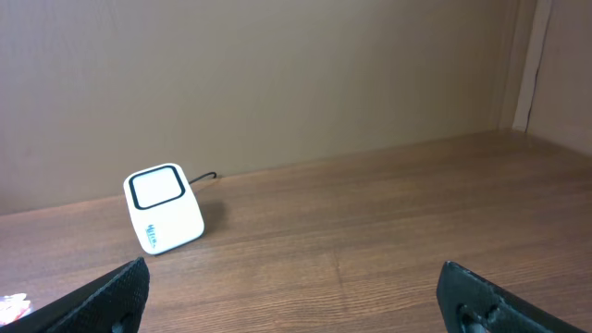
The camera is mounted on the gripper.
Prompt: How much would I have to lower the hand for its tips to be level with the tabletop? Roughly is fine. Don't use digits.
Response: Nineteen centimetres

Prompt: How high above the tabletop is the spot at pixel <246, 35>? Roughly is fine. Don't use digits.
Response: Twenty-seven centimetres

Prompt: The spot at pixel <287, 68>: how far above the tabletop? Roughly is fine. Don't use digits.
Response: Twenty centimetres

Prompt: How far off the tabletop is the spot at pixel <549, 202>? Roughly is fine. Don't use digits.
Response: Zero centimetres

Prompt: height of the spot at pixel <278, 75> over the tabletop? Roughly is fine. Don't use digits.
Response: Nineteen centimetres

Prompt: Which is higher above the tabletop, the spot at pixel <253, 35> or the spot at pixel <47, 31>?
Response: The spot at pixel <47, 31>

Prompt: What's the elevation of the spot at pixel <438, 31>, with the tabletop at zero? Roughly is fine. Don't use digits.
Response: Twenty-three centimetres

